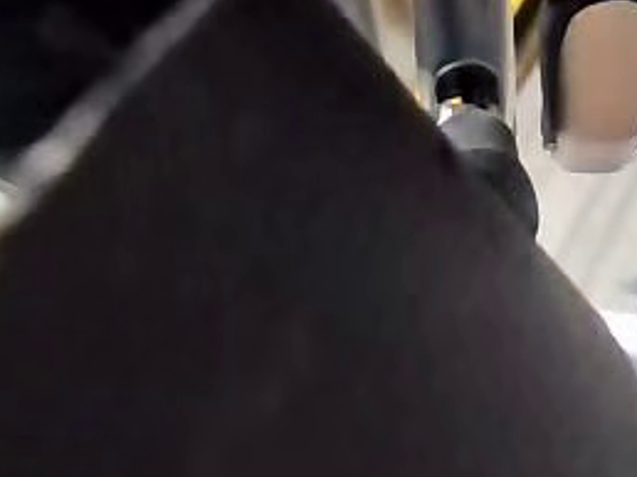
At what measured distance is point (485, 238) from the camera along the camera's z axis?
0.063 metres

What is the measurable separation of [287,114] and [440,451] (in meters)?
0.027

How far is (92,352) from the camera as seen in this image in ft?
0.154

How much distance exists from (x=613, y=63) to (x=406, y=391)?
0.066 m

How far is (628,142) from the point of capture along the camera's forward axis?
0.382 ft

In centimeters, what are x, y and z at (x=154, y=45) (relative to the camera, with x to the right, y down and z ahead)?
(-1.0, -1.3, 5.2)

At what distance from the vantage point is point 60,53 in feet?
0.183

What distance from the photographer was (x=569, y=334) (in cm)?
6.7

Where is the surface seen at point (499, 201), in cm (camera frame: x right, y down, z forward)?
(1.7, -0.3, 6.8)

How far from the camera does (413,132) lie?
0.062 metres

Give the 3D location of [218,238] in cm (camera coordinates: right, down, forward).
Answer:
(-0.6, 0.0, 5.0)

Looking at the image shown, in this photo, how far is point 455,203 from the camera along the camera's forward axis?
0.203 ft

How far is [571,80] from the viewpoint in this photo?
0.103 meters

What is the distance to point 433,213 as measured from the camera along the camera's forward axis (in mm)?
60
